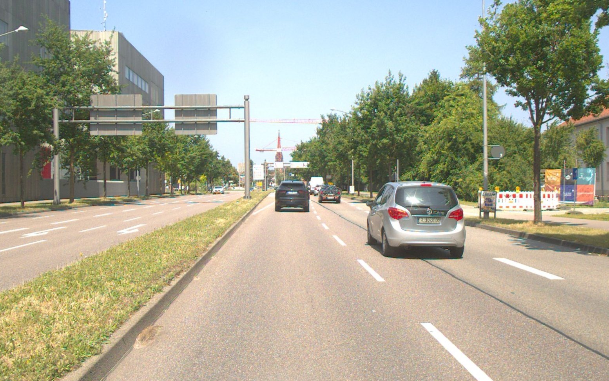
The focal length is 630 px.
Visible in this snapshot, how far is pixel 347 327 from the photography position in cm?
680

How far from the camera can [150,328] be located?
6.45 m

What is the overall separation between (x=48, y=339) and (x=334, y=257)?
856cm

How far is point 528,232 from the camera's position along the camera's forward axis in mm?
19740

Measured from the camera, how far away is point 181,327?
664cm

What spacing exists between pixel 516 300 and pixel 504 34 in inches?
649

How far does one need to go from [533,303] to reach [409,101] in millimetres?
44225

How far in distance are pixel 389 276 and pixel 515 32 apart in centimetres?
1378

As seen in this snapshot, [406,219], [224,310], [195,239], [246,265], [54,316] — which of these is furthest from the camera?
[195,239]

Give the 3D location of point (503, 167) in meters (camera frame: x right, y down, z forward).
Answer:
(16.83, -1.86, 53.81)

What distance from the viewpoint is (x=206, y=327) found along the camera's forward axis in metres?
6.69

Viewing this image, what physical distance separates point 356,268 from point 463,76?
7173 centimetres

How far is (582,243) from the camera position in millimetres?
16228

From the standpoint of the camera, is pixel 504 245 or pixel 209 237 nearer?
pixel 209 237

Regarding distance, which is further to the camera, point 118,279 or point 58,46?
point 58,46

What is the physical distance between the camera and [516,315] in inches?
297

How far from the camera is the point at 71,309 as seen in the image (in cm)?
629

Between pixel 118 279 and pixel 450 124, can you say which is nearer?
pixel 118 279

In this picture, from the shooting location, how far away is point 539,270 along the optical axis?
1155 cm

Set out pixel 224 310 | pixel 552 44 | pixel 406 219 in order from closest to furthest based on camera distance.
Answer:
pixel 224 310 → pixel 406 219 → pixel 552 44

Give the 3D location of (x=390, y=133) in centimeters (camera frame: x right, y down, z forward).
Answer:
(679, -433, 5035)

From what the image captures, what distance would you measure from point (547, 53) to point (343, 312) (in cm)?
2067

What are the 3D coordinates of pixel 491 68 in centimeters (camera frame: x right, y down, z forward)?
(679, -423, 2308)
